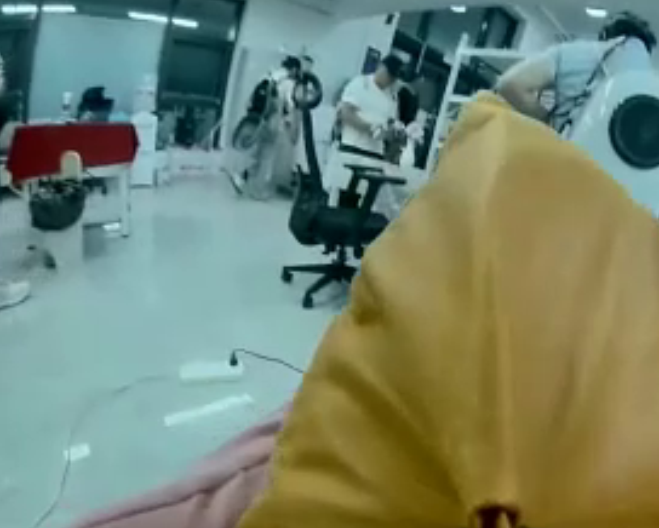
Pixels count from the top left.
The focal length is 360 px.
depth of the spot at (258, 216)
The depth is 372.5 centimetres.

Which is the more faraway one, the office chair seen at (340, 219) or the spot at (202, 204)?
The farther one is the spot at (202, 204).

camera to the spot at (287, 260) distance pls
Looks like 265.6 centimetres.

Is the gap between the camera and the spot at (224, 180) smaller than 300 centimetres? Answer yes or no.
No

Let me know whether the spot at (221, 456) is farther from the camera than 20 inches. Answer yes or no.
No

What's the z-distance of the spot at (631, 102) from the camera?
It's roughly 64.6 centimetres from the lens.

